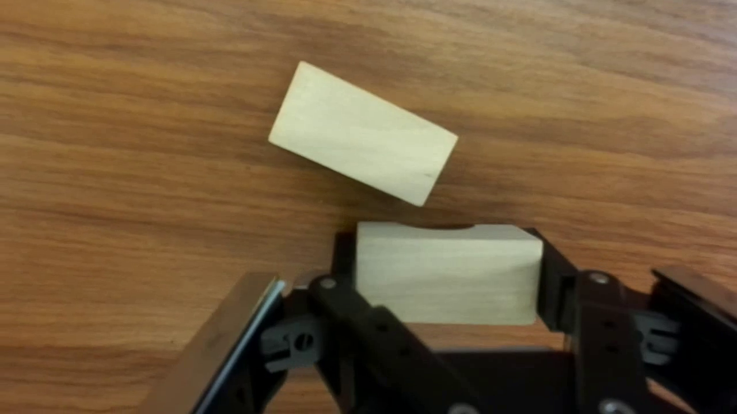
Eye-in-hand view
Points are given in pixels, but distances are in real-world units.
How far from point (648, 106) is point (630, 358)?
My estimate is 13.1 cm.
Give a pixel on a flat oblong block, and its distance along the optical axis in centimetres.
(365, 135), 15.0 cm
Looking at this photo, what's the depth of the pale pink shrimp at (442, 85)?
No pale pink shrimp in view, so I can't say.
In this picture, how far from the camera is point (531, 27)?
Around 16.1 cm.
